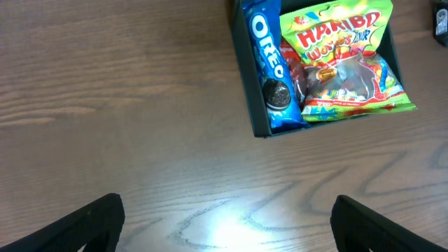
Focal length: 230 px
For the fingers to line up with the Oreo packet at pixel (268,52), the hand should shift 0.053 m right.
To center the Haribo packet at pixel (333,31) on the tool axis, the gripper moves 0.134 m right and 0.055 m up.
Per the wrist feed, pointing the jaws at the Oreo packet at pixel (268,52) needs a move up.
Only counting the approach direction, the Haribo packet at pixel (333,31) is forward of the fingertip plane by 0.235 m.
